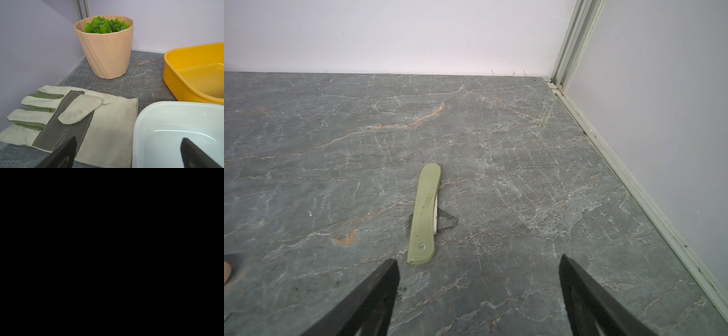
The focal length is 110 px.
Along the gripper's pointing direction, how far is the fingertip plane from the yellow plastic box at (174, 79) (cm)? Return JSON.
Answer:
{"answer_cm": 14.6}
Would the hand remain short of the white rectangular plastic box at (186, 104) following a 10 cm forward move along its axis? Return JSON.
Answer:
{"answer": false}
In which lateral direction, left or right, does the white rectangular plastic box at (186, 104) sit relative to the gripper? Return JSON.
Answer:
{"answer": "right"}
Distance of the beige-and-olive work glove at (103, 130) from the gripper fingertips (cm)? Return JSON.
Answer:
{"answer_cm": 11.2}
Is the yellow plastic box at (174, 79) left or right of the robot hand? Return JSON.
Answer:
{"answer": "right"}
